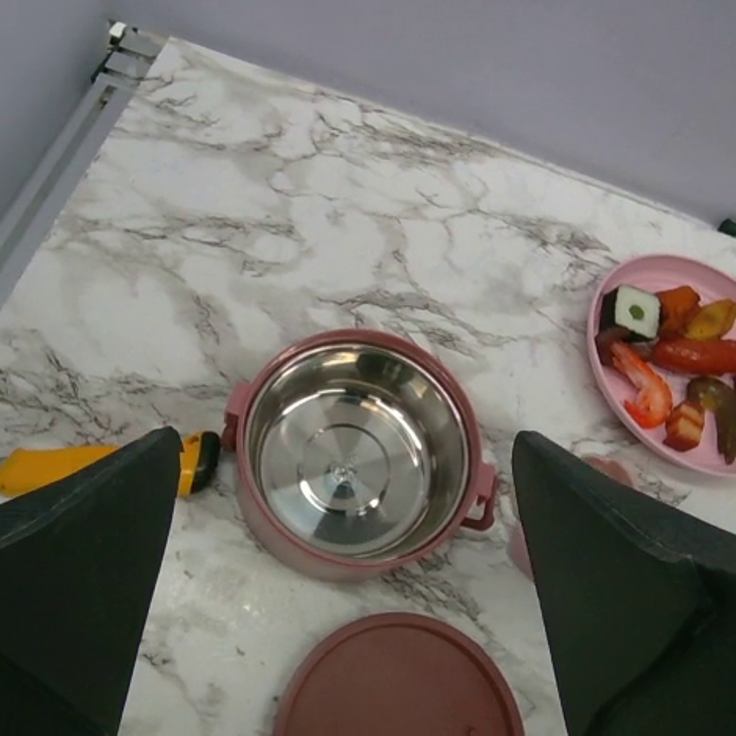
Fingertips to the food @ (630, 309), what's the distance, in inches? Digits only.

16.2

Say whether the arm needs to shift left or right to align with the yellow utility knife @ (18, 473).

left

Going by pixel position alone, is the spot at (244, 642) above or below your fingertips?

below

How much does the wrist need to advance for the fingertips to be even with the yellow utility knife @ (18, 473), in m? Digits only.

0.098

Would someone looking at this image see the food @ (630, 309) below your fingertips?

no

